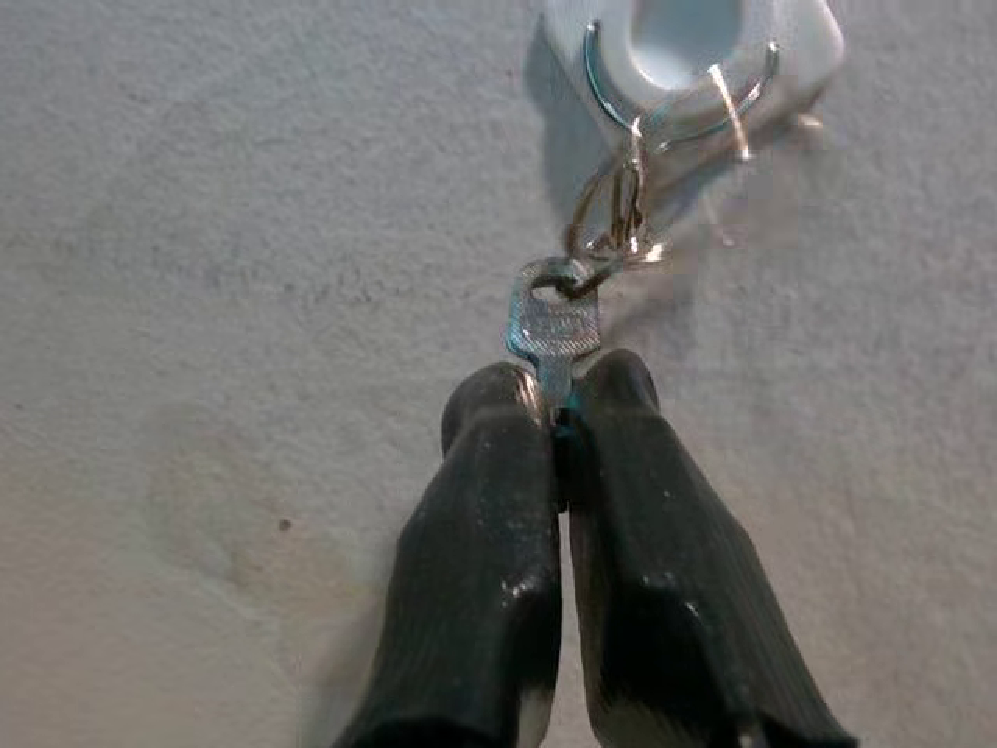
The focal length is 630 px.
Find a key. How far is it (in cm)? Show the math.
Location: (555, 328)
Edge pixels: (507, 335), (598, 335)
Apparent size = 598 − 507 = 91 px
True size ≈ 1.7 cm
Distance = focal length × true size ÷ apparent size = 630 × 1.7 ÷ 91 = 11.8 cm
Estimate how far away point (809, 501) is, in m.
0.13
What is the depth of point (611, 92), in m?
0.11
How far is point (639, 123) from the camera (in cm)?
11.0
